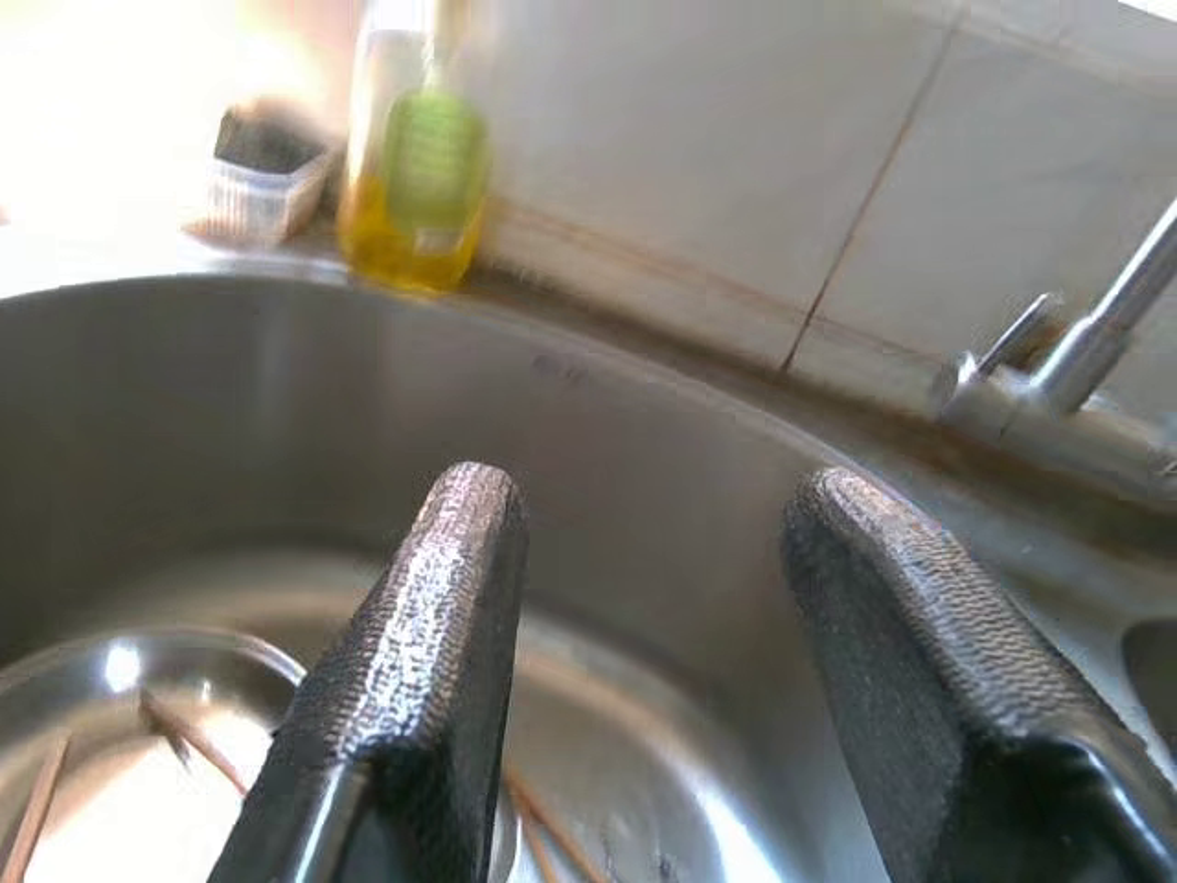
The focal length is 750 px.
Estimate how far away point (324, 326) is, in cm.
37.5
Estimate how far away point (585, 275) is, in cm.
43.0
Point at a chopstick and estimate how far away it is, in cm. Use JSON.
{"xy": [50, 768], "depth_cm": 32.8}
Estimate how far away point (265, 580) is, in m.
0.41
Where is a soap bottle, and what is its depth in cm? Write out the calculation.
Location: (418, 151)
Edge pixels: (351, 135), (488, 149)
Size in pixels = √((488 − 351)² + (149 − 135)²) = 138 px
Physical size ≈ 6.6 cm
Depth = focal length × physical size ÷ size in pixels = 750 × 6.6 ÷ 138 = 35.9 cm
